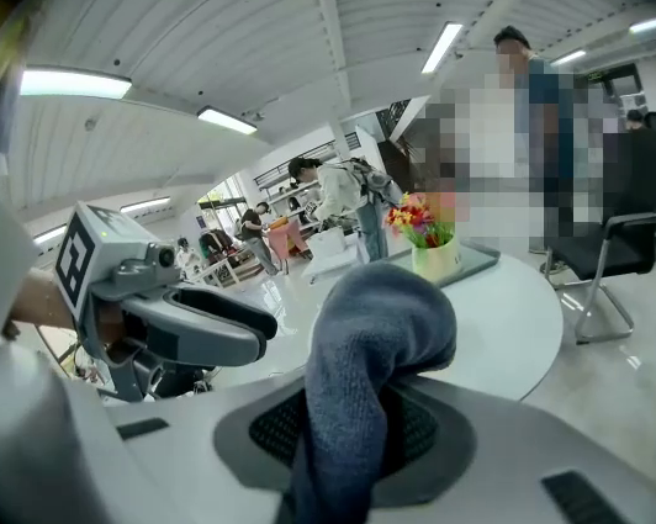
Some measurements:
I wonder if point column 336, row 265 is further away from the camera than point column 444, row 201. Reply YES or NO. YES
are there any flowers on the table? yes, there are colorful flowers in a pale pot on the table.
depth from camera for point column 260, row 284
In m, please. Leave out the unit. 3.317
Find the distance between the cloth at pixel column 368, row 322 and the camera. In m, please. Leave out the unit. 0.075
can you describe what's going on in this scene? it's a fisheye view of a bright indoor space with a white ceiling and strip lights, with gripper hardware and a bunched-up dark blue cloth up close. behind that there's a round white table with colorful flowers in a pale pot, and a black chair on the right. a few people are standing around in the background, and part of the right side is pixelated.
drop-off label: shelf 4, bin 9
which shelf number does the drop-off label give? shelf 4
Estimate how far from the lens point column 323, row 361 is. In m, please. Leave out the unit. 0.067
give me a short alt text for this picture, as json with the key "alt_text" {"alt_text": "wrist-camera view of a bright room with a gripper, a dark blue cloth, a round white table and several people in the background"}
